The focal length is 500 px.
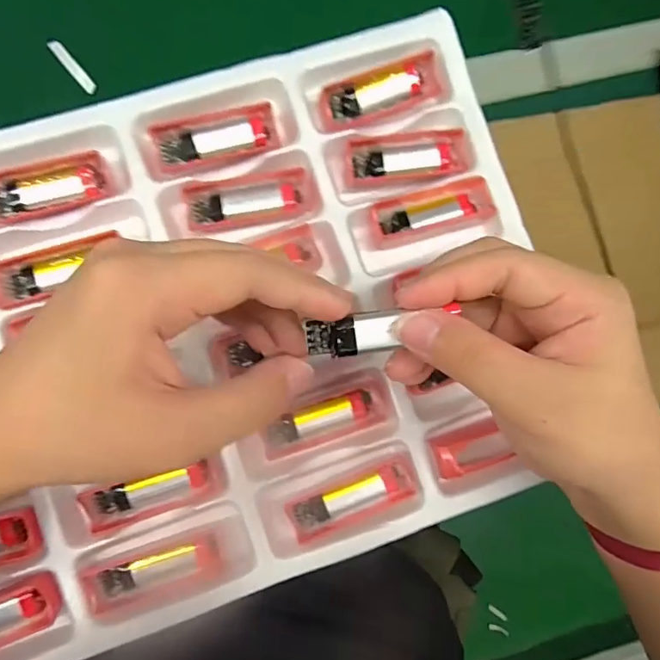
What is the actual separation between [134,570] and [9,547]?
0.074m

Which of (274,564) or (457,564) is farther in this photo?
(457,564)

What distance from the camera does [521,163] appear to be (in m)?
0.454

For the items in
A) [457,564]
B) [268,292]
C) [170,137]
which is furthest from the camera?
[457,564]

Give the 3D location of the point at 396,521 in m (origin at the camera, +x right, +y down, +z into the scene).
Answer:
(0.042, 0.120, 0.306)

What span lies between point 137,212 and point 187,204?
0.032 meters

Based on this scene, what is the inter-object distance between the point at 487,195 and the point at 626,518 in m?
0.217

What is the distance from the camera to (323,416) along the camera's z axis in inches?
12.27

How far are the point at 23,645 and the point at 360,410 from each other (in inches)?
9.50

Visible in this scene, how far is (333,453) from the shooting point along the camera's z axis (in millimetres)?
313

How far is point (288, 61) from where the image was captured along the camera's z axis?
33.3 centimetres

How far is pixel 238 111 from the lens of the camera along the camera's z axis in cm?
33.3

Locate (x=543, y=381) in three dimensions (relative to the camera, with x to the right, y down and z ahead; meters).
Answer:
(0.083, 0.020, 0.191)

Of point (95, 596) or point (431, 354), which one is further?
point (95, 596)

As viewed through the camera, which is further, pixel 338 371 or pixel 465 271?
pixel 338 371

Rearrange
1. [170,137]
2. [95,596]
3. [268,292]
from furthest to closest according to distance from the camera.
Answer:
[170,137] > [95,596] > [268,292]

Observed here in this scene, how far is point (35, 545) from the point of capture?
0.942 ft

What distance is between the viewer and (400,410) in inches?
12.35

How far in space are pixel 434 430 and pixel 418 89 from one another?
9.06 inches

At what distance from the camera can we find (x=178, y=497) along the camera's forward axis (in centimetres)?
30.1

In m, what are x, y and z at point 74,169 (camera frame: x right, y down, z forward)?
(-0.159, -0.099, 0.318)

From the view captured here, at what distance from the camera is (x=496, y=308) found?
0.232 m
